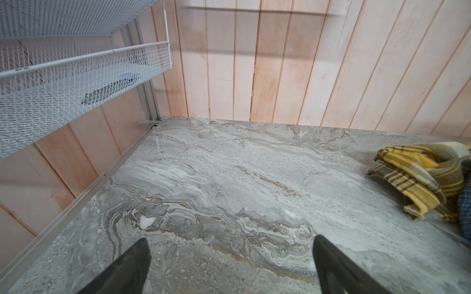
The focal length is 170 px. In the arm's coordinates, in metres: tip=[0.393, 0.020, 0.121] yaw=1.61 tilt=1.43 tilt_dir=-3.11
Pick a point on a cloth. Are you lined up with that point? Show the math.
Cloth: pixel (422, 169)
Going straight down, the gripper lands: below the picture
Error right in the picture: about 0.285 m
Error up in the picture: about 0.131 m
Picture right, in the arm's axes = (cos(yaw), sin(yaw)) = (cos(1.61), sin(1.61)) = (-0.039, 0.999)
Picture up, in the arm's axes = (-sin(yaw), cos(yaw)) = (-0.999, -0.039)
Move = error right * picture right + error up * picture up = 0.285 * (-0.039, 0.999) + 0.131 * (-0.999, -0.039) = (-0.142, 0.280) m
Goal = tip + move = (0.393, 0.020) + (-0.142, 0.280) = (0.251, 0.300) m
Length of the move = sqrt((-0.142)^2 + 0.280^2) = 0.314 m
Lined up (within 0.02 m)? 0.314 >= 0.02, so no
